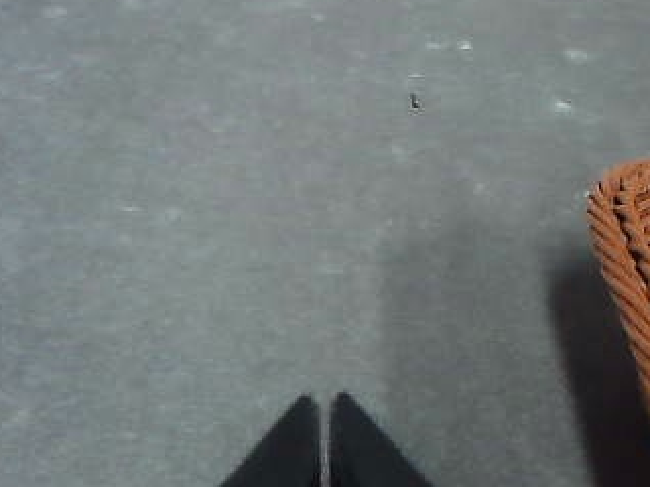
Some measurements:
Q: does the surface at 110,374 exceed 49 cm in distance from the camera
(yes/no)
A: no
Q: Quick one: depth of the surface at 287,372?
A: 30.8 cm
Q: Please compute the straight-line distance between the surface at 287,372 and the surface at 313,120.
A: 18.0 cm
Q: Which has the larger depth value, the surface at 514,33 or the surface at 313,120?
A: the surface at 514,33
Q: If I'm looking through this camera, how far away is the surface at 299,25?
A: 55.4 cm
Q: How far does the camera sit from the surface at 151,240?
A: 36.2 cm
